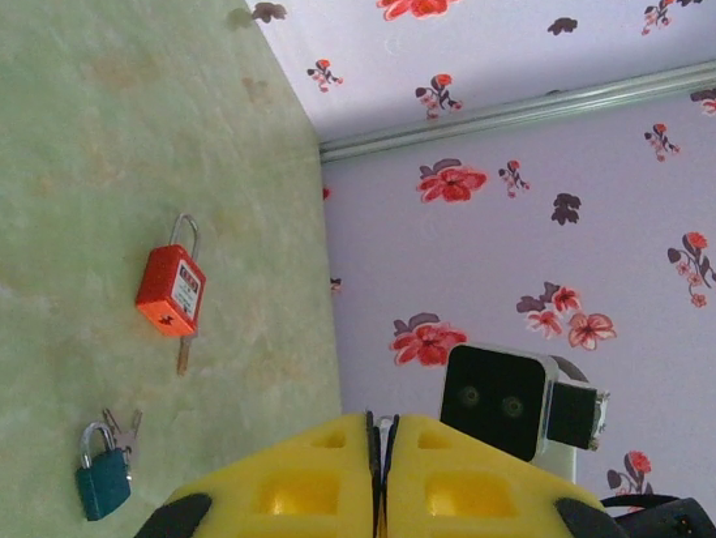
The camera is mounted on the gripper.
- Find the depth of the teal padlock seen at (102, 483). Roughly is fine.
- 25 centimeters
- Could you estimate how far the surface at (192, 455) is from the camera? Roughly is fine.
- 34 centimeters
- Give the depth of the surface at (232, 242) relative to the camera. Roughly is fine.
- 47 centimeters
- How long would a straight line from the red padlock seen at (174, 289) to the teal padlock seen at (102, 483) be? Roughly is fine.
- 11 centimeters
